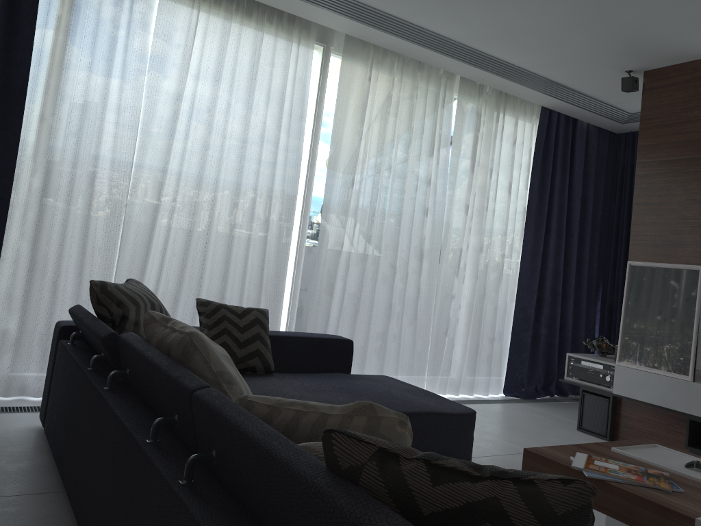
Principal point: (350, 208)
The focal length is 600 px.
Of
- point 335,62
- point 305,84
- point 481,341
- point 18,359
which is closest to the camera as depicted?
point 18,359

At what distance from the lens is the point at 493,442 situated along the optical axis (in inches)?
143

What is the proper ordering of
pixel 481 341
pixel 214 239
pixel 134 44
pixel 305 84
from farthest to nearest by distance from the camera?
pixel 481 341
pixel 305 84
pixel 214 239
pixel 134 44

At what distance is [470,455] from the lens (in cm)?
301

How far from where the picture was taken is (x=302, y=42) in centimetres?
422

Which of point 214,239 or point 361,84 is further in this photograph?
point 361,84

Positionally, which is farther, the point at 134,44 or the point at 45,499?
the point at 134,44

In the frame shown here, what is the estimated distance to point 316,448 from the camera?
111cm

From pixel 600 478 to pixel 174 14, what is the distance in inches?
131

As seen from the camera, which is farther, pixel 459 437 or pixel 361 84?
pixel 361 84

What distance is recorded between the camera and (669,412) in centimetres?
375

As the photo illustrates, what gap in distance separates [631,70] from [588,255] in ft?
6.58

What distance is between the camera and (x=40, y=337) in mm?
3324

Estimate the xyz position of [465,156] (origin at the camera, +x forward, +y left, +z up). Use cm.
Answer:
(497, -94, 43)

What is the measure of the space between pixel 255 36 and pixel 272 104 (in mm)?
454

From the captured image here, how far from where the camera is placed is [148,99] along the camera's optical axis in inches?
143

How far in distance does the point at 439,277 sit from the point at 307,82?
1.83 metres

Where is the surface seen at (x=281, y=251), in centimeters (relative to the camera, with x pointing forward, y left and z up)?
(410, 47, -29)

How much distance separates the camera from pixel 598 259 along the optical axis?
5.88m

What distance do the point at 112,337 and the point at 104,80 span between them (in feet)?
6.26

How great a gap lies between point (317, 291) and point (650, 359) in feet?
7.25

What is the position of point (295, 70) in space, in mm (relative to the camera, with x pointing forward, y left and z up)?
(4142, 377, 950)

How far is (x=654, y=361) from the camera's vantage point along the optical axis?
3.85m
